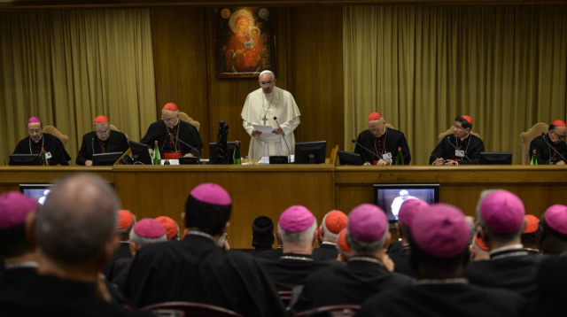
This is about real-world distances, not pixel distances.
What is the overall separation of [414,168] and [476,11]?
7636 millimetres

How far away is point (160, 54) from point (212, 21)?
954 mm

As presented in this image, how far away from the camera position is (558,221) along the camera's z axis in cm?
655

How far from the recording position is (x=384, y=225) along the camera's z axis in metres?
5.68

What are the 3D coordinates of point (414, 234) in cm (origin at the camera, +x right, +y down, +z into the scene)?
(45, 26, 464)

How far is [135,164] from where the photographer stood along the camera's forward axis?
13141mm

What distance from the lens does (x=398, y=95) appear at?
63.9ft

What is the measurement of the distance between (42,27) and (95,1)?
13.7 feet

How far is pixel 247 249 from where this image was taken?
12.2 meters

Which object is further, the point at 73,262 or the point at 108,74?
the point at 108,74

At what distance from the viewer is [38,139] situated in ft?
52.9

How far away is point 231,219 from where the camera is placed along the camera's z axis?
1216 cm

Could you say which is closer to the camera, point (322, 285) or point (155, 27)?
point (322, 285)

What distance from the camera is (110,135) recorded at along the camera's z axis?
16562 mm

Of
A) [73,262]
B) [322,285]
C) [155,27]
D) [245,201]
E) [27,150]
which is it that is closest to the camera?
[73,262]

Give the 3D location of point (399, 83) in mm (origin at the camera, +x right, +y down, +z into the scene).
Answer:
(1670, -1081, 19422)

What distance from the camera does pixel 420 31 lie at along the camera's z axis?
19.2 meters

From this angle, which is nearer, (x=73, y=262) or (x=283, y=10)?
(x=73, y=262)

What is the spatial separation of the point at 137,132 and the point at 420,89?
13.8 ft

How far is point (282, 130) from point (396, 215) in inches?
198

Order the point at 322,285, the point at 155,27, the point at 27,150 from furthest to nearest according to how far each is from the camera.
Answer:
the point at 155,27 > the point at 27,150 > the point at 322,285

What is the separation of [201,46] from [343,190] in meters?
7.85

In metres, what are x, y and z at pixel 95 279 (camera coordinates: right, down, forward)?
(-0.52, 0.33, 3.69)
